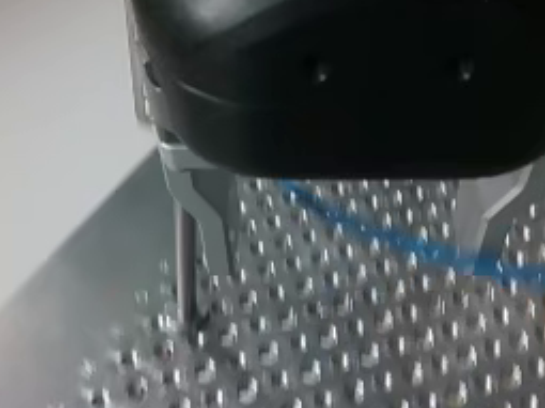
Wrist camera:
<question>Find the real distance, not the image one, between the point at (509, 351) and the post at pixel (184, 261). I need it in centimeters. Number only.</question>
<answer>15.3</answer>
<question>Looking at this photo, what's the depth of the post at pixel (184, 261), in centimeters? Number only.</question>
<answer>25.9</answer>
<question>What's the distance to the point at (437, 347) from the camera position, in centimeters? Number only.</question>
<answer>28.9</answer>
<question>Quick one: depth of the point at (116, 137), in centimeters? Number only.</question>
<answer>41.7</answer>
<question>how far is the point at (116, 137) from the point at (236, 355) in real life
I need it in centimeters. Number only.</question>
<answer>19.5</answer>
